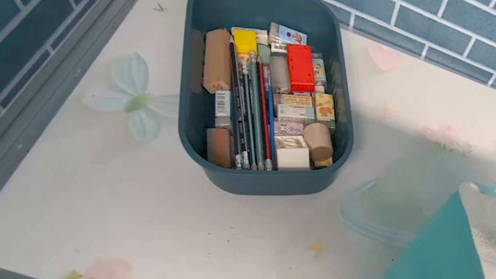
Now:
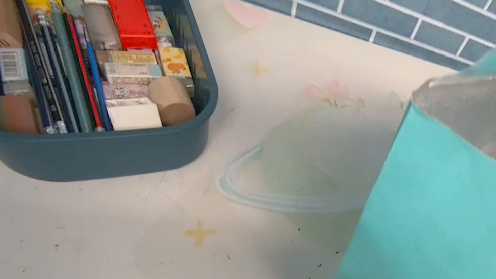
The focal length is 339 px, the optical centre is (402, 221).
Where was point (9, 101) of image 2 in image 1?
[217, 132]
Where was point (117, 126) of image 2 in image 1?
[280, 164]
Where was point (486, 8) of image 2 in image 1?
out of view
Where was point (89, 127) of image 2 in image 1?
[262, 158]
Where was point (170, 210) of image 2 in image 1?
[302, 226]
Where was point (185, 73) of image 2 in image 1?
[330, 117]
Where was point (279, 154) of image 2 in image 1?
[388, 190]
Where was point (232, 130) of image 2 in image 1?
[356, 164]
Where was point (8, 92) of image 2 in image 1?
[217, 125]
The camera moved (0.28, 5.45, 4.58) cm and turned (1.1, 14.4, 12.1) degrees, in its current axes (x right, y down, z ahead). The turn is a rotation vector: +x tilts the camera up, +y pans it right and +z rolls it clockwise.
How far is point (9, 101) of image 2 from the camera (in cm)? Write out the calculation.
Match in image 1: (217, 132)
Lens distortion: small, but non-square pixels can throw off triangulation
Depth: about 25.5 cm
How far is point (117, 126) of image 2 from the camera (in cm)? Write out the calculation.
Match in image 1: (280, 164)
Lens distortion: small, but non-square pixels can throw off triangulation
Depth: about 26.1 cm
